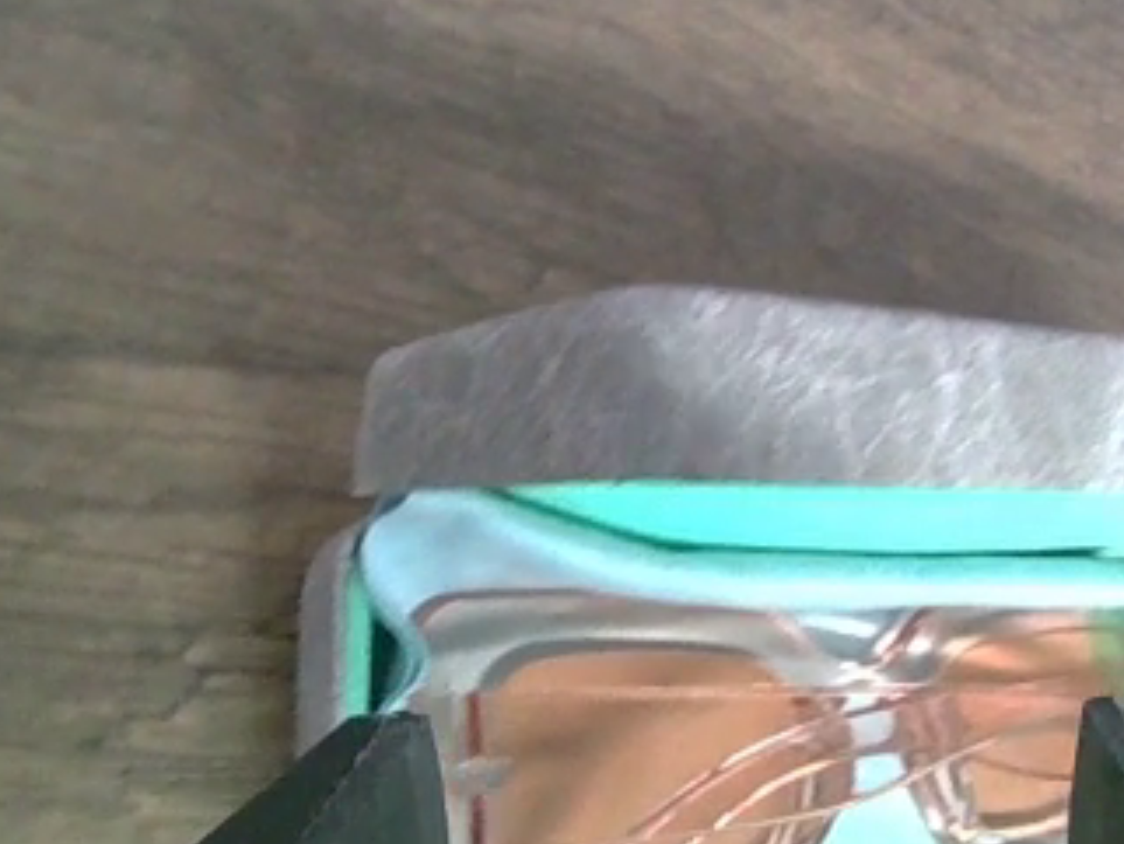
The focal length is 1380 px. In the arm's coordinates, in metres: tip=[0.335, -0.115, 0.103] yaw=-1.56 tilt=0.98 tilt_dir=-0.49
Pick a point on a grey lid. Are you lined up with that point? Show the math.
Grey lid: at (625, 383)
Where the gripper would land if it went straight down: (314, 813)
Gap right in the image ≈ -0.006 m (as if seen from straight overhead; perspective puts the point's pixel right of the landing spot)
Gap up in the image ≈ 0.031 m
Image right, in the arm's axes = (cos(yaw), sin(yaw)) = (cos(-1.56), sin(-1.56)) = (0.011, -1.000)
Image up, in the arm's axes = (-sin(yaw), cos(yaw)) = (1.000, 0.011)
Move = gap right · image right + gap up · image up = -0.006 · (0.011, -1.000) + 0.031 · (1.000, 0.011) = (0.031, 0.006) m
Target = tip + move = (0.335, -0.115) + (0.031, 0.006) = (0.366, -0.109) m
Length of the move = √(0.031² + 0.006²) = 0.032 m
Lined up (within 0.02 m)? 0.032 ≥ 0.02, so no
